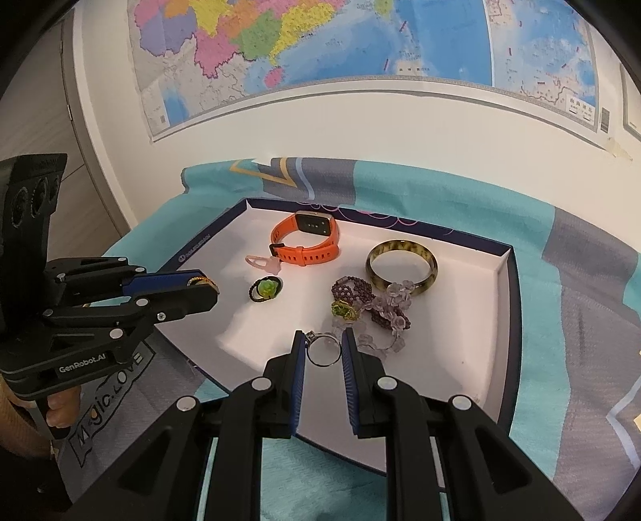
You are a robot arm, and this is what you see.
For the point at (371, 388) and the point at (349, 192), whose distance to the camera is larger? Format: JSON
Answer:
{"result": "point at (349, 192)"}
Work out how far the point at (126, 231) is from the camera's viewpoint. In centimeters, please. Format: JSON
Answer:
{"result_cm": 107}
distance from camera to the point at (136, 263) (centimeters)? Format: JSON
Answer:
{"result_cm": 29}
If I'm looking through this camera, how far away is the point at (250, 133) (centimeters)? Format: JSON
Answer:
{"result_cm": 35}
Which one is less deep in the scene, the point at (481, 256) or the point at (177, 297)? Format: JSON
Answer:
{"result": "point at (177, 297)"}
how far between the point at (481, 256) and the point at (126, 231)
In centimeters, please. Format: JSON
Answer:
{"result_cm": 156}
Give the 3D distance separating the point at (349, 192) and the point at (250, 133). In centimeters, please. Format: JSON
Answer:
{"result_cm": 21}
